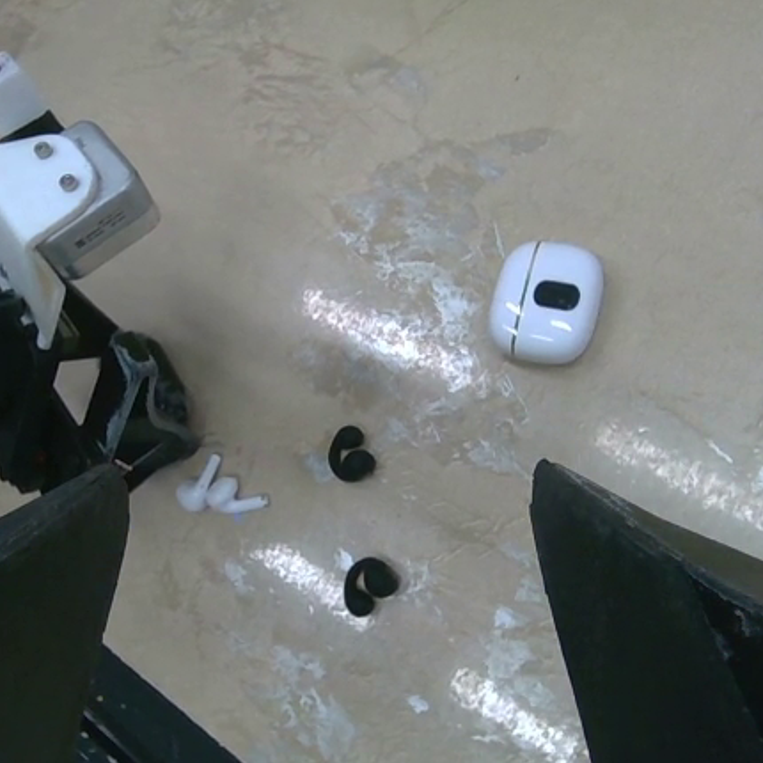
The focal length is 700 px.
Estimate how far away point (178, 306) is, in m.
0.40
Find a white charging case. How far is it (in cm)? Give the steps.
Pixel: (550, 286)
Opposite edges: (532, 361), (561, 244)
Size in pixels = √((561 - 532)² + (361 - 244)²) = 121 px
True size ≈ 5.2 cm
Depth = focal length × true size / size in pixels = 700 × 5.2 / 121 = 30.1 cm
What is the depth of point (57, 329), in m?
0.26
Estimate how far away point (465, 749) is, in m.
0.29
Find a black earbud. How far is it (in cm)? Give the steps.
Pixel: (352, 467)
Opposite edges: (337, 432), (360, 480)
Size in pixels = √((360 - 337)² + (480 - 432)²) = 53 px
True size ≈ 2.6 cm
Depth = focal length × true size / size in pixels = 700 × 2.6 / 53 = 34.3 cm
